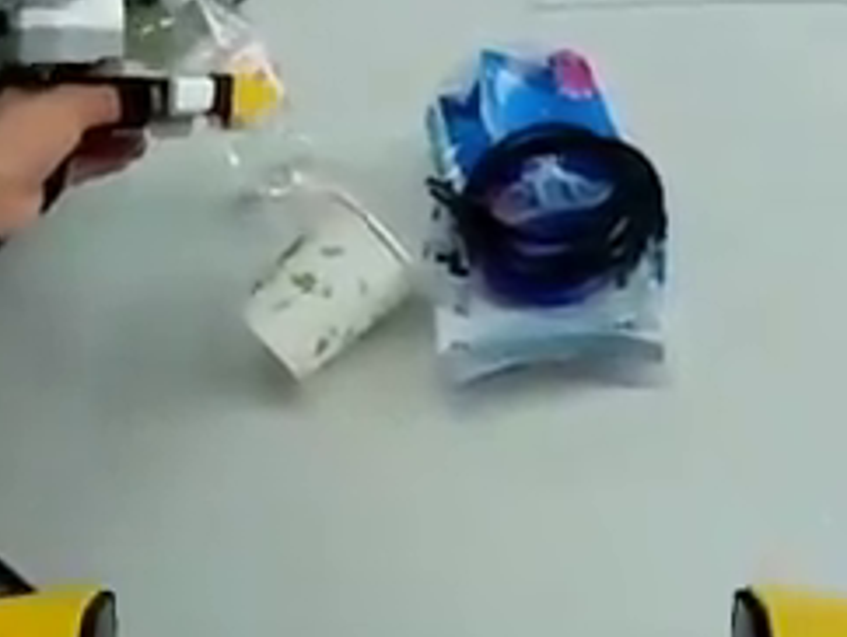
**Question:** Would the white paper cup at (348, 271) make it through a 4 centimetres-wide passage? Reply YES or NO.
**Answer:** NO

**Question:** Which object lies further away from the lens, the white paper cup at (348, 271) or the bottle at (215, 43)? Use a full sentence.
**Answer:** Between the white paper cup at (348, 271) and the bottle at (215, 43), the greater distance from the camera belongs to the bottle.

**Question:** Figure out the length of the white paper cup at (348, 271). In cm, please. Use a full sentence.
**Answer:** At full length, the white paper cup at (348, 271) measures close to 8.2 centimetres.

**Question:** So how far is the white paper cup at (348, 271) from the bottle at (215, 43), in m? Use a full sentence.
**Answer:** The actual distance between the white paper cup at (348, 271) and the bottle at (215, 43) is close to 0.210 metres.

